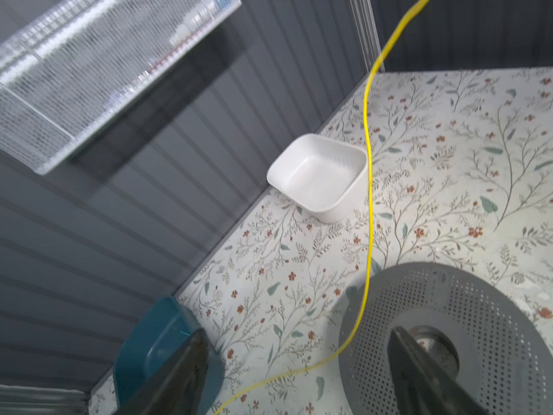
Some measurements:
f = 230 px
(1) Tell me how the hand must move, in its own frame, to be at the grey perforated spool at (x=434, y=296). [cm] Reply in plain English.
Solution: The TCP reaches the grey perforated spool at (x=434, y=296) after a tool-frame translation of 16.3 cm to the right, 12.2 cm down and 13.8 cm forward.
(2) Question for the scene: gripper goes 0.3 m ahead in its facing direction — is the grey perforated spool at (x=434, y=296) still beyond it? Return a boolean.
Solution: false
